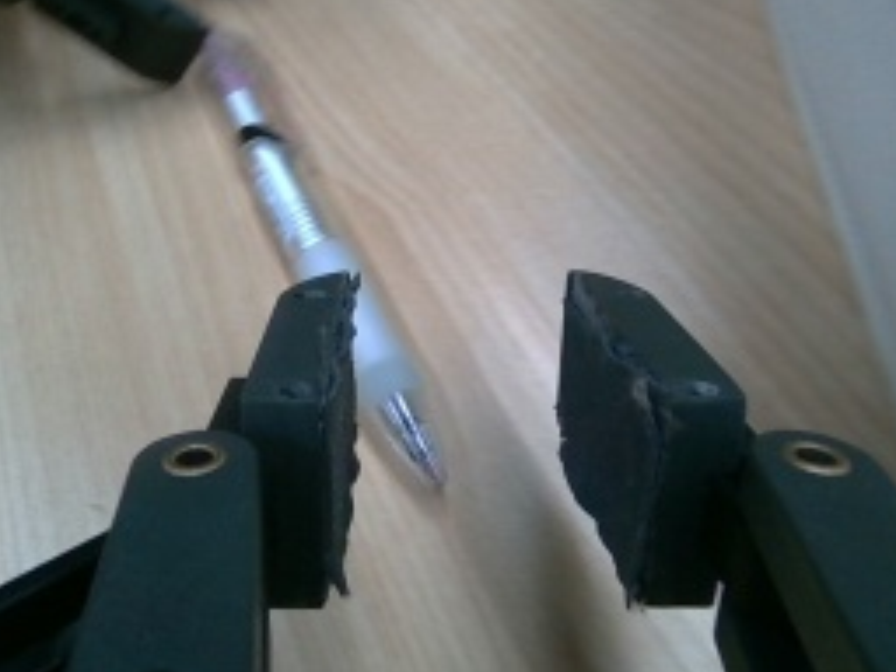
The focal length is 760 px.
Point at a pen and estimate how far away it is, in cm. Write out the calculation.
Position in the image: (313, 250)
Edge pixels: (296, 275), (349, 248)
Span in the image = sqrt((349 - 296)**2 + (275 - 248)**2) = 59 px
True span ~ 1.3 cm
Depth = focal length * true span / span in the image = 760 * 1.3 / 59 = 16.7 cm
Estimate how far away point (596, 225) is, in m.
0.157
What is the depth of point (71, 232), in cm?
18.0
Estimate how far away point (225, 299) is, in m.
0.161
